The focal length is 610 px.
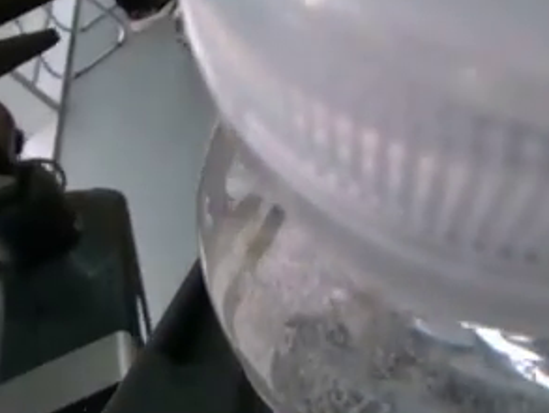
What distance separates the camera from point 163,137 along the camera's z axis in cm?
244.6

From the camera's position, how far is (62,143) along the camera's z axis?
9.573ft

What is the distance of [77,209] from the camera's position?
2.084 ft

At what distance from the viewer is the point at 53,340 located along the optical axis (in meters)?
0.53

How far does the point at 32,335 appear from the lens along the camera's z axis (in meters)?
0.54

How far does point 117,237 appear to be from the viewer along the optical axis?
606mm

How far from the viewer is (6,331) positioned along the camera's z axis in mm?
559

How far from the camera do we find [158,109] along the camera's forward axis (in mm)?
2648
